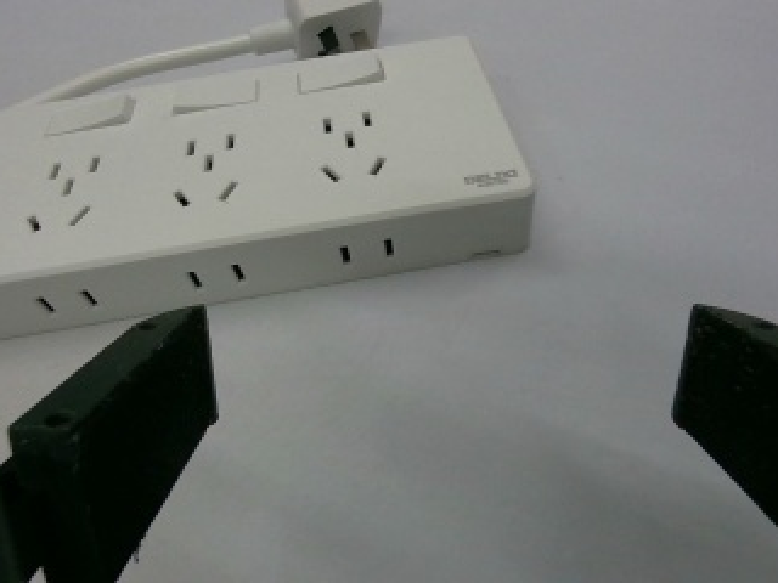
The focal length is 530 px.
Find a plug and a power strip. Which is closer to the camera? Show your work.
Plug: at (329, 27), depth ≈ 20.8 cm
Power strip: at (105, 207), depth ≈ 15.5 cm
Compare the depths: 15.5 < 20.8
Closer to the camera: power strip
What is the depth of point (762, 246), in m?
0.156
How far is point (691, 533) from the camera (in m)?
0.113
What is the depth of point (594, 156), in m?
0.184
